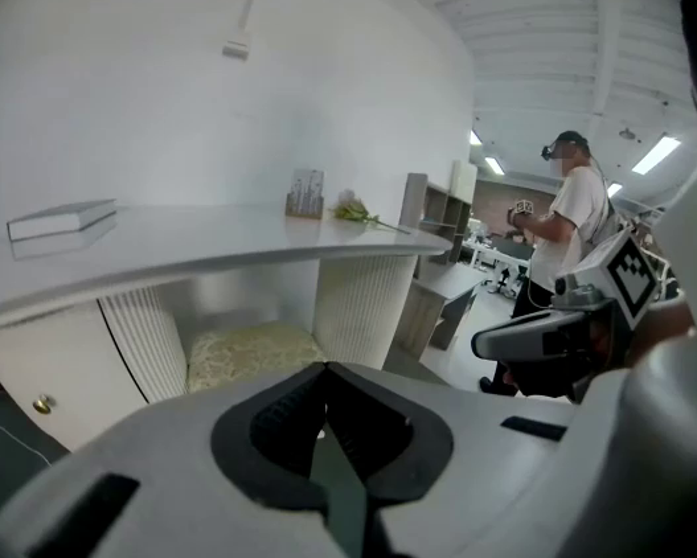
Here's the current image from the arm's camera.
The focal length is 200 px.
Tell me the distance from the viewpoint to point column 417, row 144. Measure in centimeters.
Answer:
111.5
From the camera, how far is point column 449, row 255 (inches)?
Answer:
69.0
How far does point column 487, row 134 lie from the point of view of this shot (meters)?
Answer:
3.019
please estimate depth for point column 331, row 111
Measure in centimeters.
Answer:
69.6
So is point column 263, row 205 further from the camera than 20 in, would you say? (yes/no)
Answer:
Yes.
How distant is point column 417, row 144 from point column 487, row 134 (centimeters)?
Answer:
359.0
